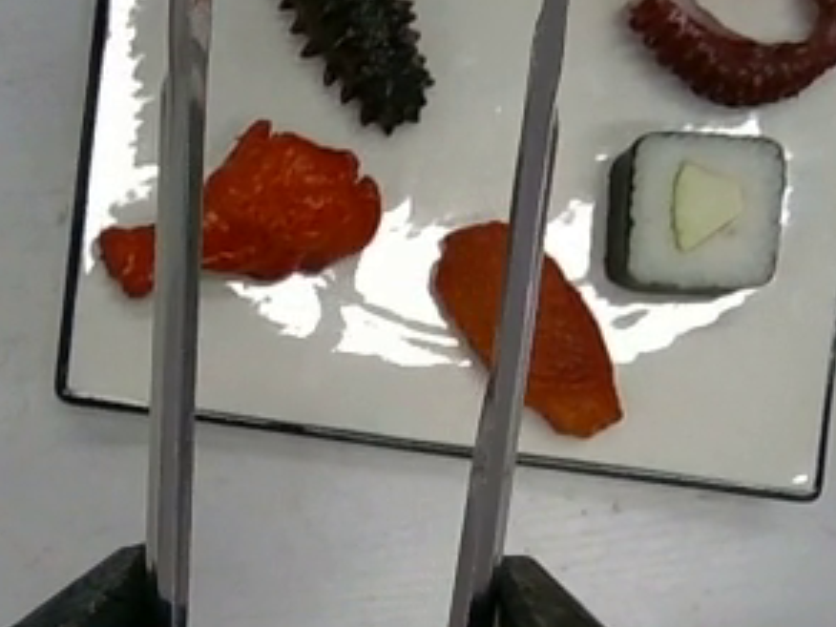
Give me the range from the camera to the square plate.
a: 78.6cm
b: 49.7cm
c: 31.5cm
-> c
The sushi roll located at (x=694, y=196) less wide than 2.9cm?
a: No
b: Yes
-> a
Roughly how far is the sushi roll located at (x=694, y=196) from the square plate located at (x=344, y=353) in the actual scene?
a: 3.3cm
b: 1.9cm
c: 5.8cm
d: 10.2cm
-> d
